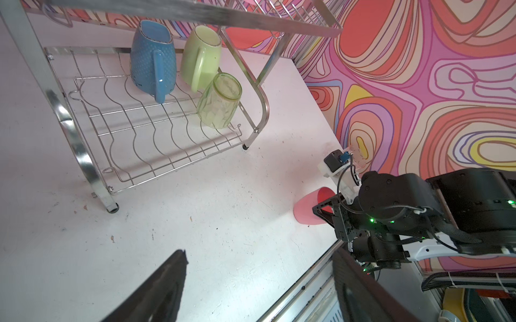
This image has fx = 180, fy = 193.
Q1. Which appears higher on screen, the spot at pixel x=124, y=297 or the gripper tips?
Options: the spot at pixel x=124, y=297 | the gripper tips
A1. the gripper tips

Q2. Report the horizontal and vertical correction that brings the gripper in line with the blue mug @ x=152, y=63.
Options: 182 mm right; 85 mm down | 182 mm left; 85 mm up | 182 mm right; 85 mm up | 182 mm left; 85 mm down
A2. 182 mm left; 85 mm up

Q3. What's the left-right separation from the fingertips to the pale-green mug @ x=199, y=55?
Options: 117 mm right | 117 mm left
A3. 117 mm left

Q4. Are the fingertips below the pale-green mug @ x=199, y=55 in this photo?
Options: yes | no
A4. yes

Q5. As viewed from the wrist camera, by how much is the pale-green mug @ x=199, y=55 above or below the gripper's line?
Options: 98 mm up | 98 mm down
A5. 98 mm up

